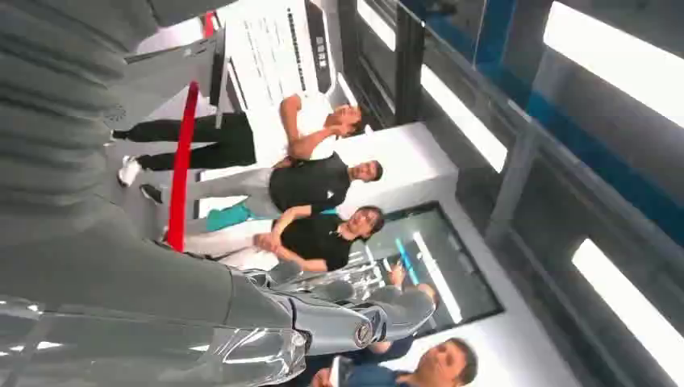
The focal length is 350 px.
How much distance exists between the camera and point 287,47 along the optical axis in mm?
7370

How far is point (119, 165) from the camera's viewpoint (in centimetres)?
235.5

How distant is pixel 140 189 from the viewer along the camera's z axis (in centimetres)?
257.1

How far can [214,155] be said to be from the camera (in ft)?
7.929

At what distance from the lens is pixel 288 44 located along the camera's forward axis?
24.072 feet

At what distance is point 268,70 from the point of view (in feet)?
24.664

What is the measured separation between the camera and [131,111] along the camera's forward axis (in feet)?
4.644

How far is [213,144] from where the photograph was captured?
94.74 inches

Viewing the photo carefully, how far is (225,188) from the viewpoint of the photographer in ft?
8.654
